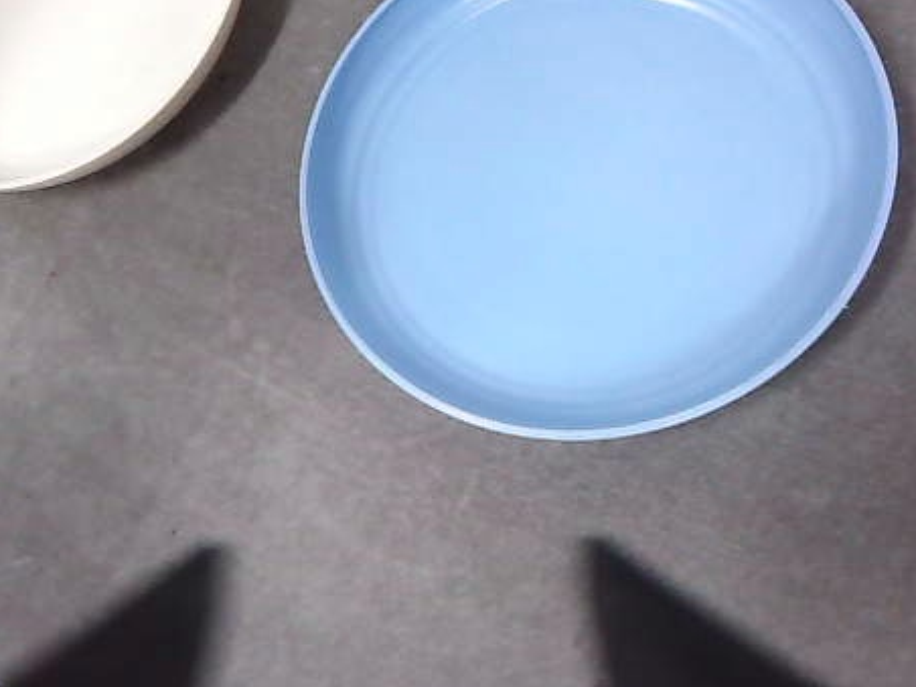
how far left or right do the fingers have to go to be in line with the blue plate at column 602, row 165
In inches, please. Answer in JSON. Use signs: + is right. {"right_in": 2.9}
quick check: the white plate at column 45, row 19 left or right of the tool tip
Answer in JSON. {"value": "left"}
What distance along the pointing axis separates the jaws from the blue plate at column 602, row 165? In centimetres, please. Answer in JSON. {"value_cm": 23.2}
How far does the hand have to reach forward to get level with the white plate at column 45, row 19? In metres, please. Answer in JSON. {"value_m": 0.338}
